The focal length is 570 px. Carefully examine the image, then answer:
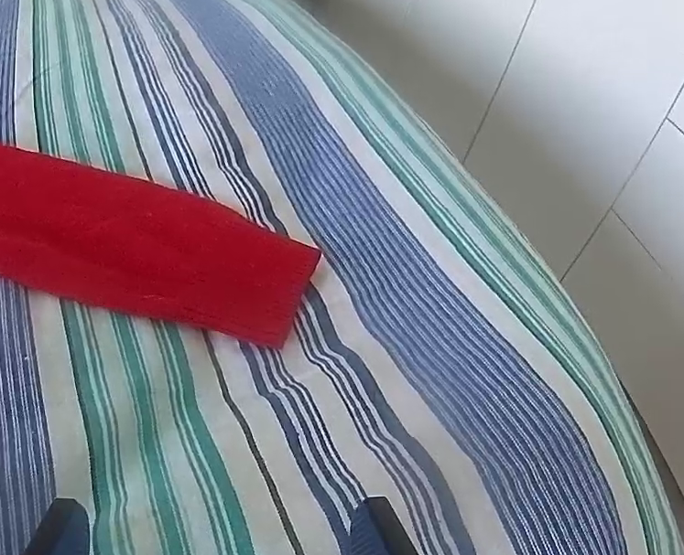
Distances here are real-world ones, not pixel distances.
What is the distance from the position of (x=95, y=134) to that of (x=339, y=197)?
15.3cm

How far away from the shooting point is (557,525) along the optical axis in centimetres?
17.9

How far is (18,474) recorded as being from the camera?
163mm

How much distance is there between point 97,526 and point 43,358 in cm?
7.8

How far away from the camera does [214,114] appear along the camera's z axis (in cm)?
34.5

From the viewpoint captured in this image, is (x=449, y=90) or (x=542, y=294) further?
(x=449, y=90)

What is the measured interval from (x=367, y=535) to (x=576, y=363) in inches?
6.66

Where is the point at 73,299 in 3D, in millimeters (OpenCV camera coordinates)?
(-116, 8, 228)

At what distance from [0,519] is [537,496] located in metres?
0.190

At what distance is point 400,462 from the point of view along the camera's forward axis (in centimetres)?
19.7

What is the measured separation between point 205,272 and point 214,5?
1.147ft

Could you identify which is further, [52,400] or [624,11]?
[624,11]

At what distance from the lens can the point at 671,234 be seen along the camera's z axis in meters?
0.824

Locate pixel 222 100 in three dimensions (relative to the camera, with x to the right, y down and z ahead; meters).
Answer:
(-0.074, -0.120, 0.358)

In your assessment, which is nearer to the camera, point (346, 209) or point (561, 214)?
point (346, 209)

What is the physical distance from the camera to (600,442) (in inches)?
8.09

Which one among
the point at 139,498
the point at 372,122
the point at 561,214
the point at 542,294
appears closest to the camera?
the point at 139,498

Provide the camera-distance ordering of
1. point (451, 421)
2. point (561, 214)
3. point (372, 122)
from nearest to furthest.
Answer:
1. point (451, 421)
2. point (372, 122)
3. point (561, 214)

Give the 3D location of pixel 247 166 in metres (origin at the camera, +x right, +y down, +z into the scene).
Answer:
(-0.052, -0.064, 0.318)

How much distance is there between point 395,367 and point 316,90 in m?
0.224

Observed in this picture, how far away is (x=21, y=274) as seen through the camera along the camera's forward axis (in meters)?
0.226

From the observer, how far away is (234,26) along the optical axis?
0.443 m

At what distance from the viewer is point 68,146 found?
0.305m
